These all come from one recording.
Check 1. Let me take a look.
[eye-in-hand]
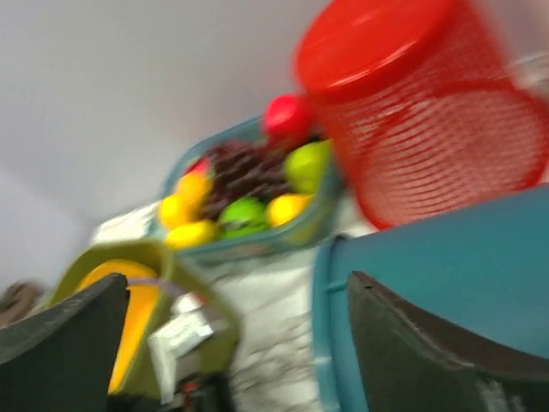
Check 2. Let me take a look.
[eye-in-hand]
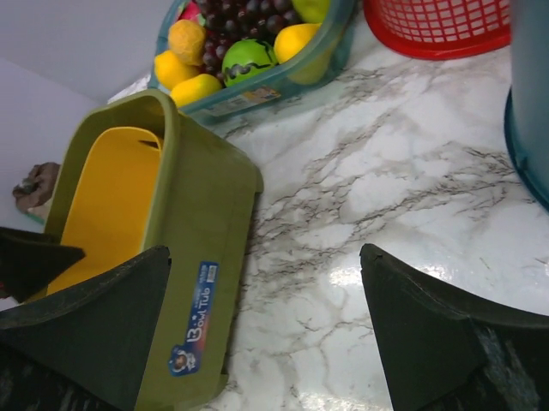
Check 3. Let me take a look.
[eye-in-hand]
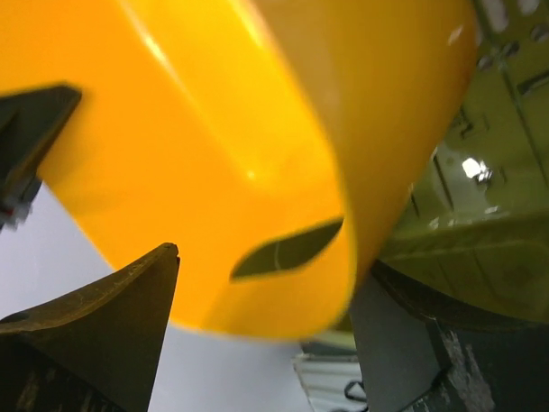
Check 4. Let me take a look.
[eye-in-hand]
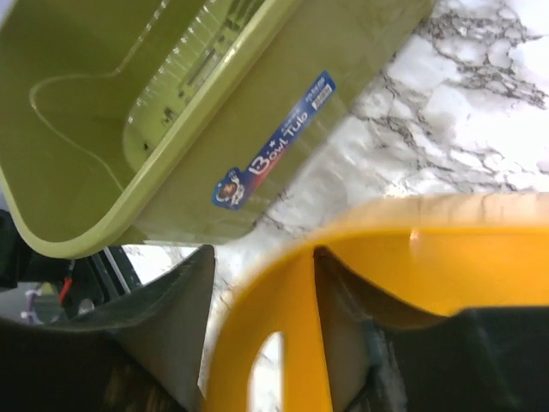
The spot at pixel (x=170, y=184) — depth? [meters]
0.19 m.
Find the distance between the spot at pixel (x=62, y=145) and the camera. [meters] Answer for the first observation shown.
0.86 m.
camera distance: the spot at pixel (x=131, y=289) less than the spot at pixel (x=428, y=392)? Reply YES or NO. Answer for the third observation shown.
NO.
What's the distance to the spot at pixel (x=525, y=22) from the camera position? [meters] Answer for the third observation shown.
0.21 m.
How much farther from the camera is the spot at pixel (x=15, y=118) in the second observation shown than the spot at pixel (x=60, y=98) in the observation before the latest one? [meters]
0.53 m.
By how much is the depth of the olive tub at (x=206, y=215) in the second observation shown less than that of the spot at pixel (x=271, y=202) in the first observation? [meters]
0.25 m.
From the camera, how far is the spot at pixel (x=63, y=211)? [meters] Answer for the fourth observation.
0.25 m.
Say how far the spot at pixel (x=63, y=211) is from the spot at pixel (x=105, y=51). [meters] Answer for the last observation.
0.21 m.
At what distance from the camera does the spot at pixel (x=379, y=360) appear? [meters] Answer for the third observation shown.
0.10 m.
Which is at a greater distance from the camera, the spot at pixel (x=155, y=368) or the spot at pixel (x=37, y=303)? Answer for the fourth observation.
The spot at pixel (x=37, y=303).
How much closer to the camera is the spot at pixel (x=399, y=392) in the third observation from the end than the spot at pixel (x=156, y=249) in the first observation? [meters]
0.43 m.
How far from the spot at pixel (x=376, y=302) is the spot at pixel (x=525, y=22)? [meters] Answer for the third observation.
0.21 m.
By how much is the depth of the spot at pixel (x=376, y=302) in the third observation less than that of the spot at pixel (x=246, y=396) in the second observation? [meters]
0.29 m.
